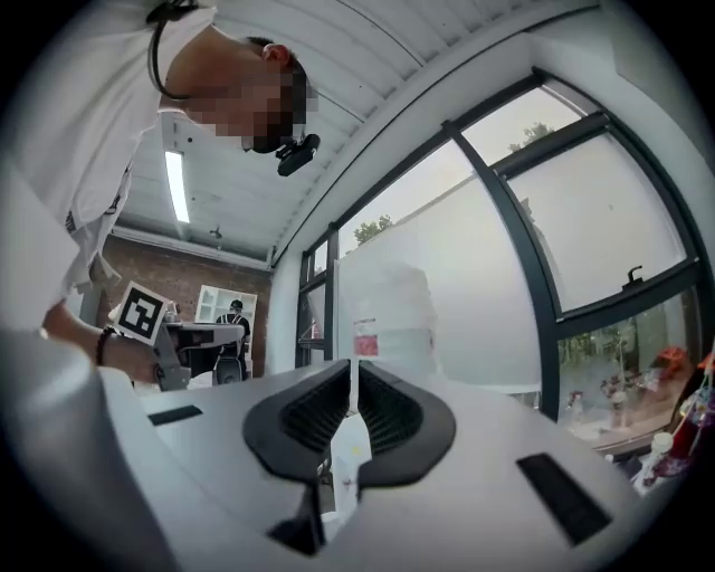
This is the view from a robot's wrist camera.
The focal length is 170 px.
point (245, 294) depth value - 2792 mm.
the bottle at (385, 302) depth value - 436 mm.
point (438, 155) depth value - 1074 mm.
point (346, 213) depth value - 1962 mm.
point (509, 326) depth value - 618 mm.
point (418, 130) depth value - 1030 mm.
